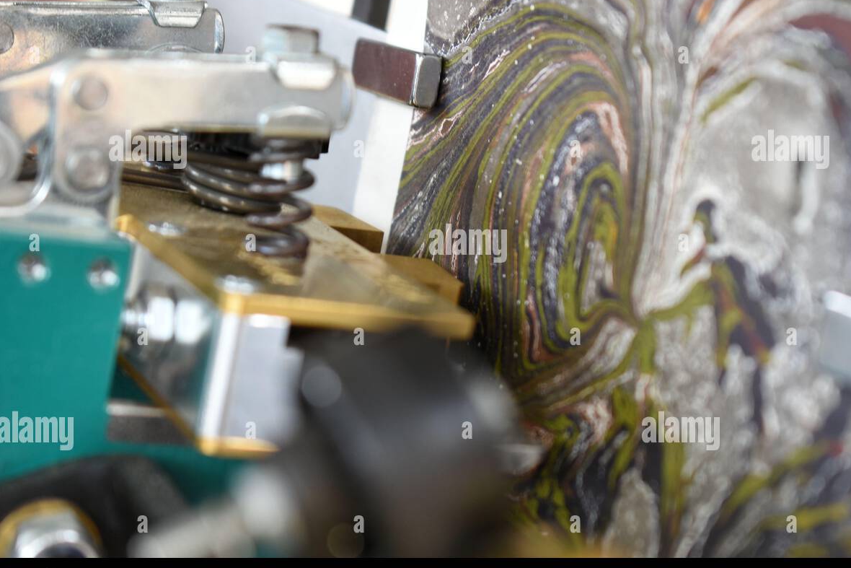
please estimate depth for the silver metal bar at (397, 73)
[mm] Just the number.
385
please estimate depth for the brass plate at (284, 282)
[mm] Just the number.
267
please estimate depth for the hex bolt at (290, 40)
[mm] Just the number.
277
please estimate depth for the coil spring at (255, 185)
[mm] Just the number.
291
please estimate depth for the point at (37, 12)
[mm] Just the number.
337
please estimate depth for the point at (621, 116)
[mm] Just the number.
297
